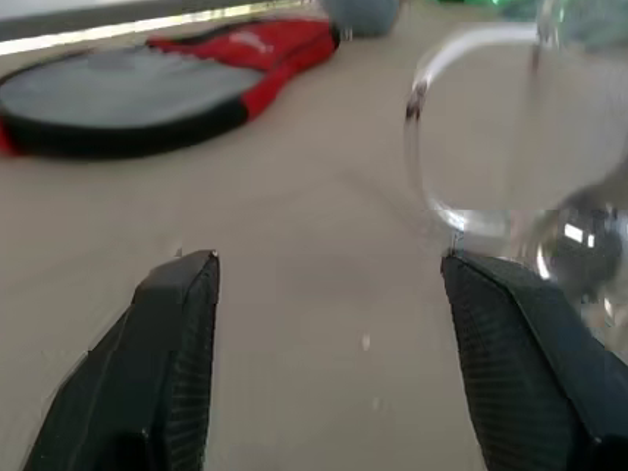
<question>Need the camera-distance difference: the spot at pixel (204, 53) minus the spot at pixel (577, 319). In inches, please. Just the number.</question>
<answer>14.0</answer>
<question>Need the camera-distance difference: the spot at pixel (9, 138) minus the spot at pixel (125, 264). In inches, please. Just the number.</question>
<answer>3.7</answer>
<question>Compute the depth of the spot at pixel (225, 129) in camera coordinates. In inches, please. Just the number.</question>
<answer>13.7</answer>
<question>Tell me the distance from the viewpoint to the spot at pixel (267, 71). In inches, please. Just the number.</question>
<answer>15.8</answer>
<question>Tell me how far into the scene the spot at pixel (148, 126) sits, measured from the camera. In inches, please. Just the number.</question>
<answer>12.6</answer>
<question>How long would a straight line from the spot at pixel (225, 129) to the spot at pixel (204, 53) be (inches)? Just the number.</question>
<answer>4.5</answer>
